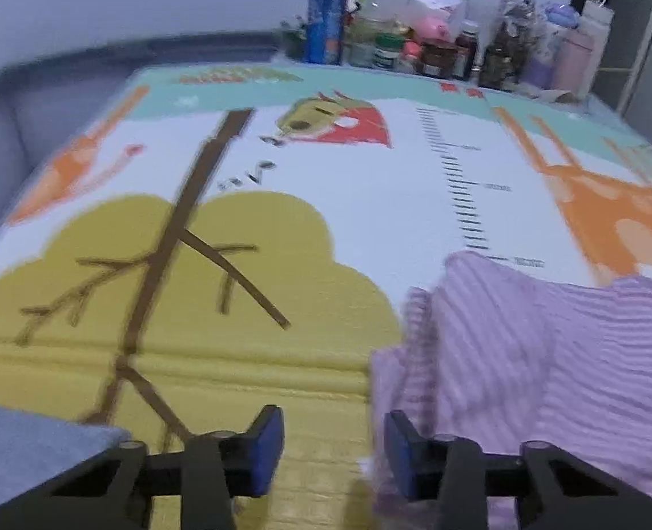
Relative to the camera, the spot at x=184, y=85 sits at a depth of 25 in.
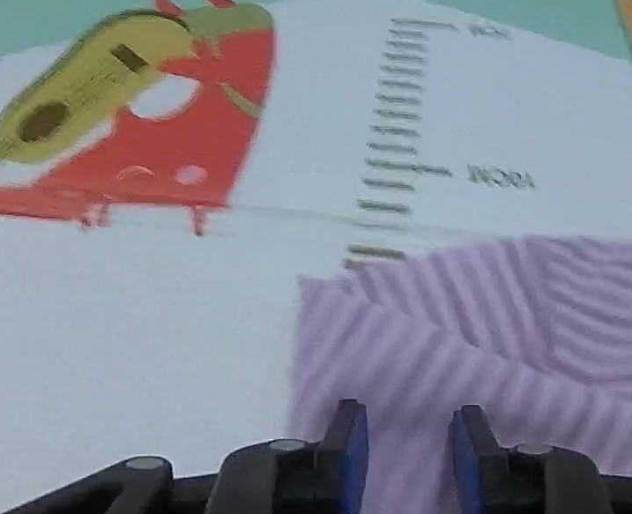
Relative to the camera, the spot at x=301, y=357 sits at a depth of 7 in.
